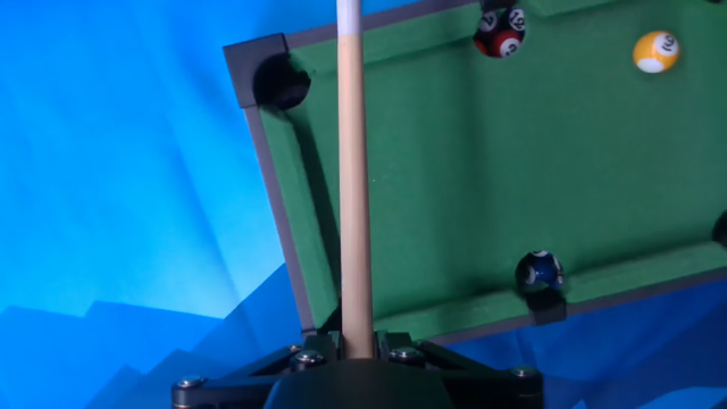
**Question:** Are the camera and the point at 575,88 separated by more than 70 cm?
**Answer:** no

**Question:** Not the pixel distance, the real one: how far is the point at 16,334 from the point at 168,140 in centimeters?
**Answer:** roughly 21.1 cm

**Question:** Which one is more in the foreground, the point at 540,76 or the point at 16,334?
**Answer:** the point at 540,76

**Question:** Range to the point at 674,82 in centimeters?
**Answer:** roughly 34.9 cm

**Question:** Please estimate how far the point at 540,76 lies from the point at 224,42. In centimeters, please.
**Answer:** roughly 22.8 cm

